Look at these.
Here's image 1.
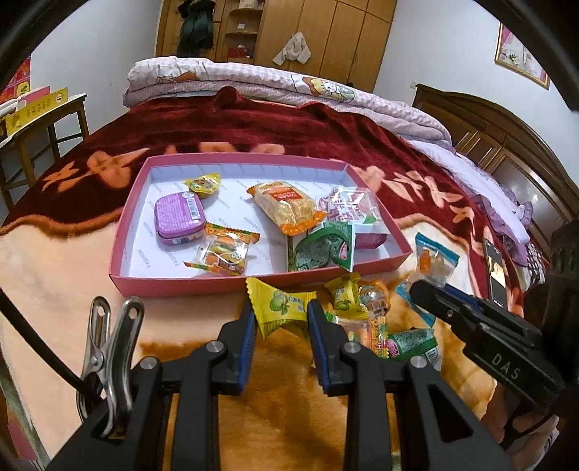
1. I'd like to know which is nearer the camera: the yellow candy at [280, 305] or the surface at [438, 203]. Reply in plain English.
Between the yellow candy at [280, 305] and the surface at [438, 203], the one closer to the camera is the yellow candy at [280, 305].
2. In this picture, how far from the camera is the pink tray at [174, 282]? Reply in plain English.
The camera is separated from the pink tray at [174, 282] by 0.138m.
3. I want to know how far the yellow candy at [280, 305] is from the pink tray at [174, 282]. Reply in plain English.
Taking depth into account, the yellow candy at [280, 305] and the pink tray at [174, 282] are 0.077m apart.
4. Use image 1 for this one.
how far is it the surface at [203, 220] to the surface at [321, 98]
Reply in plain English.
Taking depth into account, the surface at [203, 220] and the surface at [321, 98] are 1.023m apart.
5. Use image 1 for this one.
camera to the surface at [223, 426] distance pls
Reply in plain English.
Relative to the camera, the surface at [223, 426] sits at a depth of 0.106m.
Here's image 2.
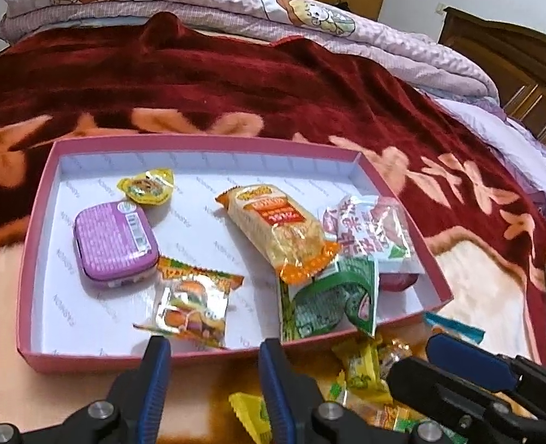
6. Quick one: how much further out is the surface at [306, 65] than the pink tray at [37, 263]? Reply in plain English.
From the viewpoint, the surface at [306, 65] is farther than the pink tray at [37, 263] by approximately 0.563m.
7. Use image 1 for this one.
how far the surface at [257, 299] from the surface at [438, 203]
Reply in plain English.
The surface at [257, 299] and the surface at [438, 203] are 0.491m apart.
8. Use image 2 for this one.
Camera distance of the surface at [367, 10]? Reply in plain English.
The range from the camera to the surface at [367, 10] is 2.510m.
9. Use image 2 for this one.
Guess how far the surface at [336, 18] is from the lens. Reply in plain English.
The camera is separated from the surface at [336, 18] by 0.971m.
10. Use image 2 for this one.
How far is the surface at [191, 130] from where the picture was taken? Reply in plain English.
From the lens, the surface at [191, 130] is about 0.330m away.
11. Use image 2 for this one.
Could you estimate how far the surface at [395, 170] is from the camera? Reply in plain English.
From where the picture was taken, the surface at [395, 170] is about 0.401m away.
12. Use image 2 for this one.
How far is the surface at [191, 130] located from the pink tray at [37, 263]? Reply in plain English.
The distance separating the surface at [191, 130] and the pink tray at [37, 263] is roughly 0.215m.
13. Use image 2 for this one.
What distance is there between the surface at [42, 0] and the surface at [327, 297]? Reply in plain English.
The segment joining the surface at [42, 0] and the surface at [327, 297] has a length of 1.065m.
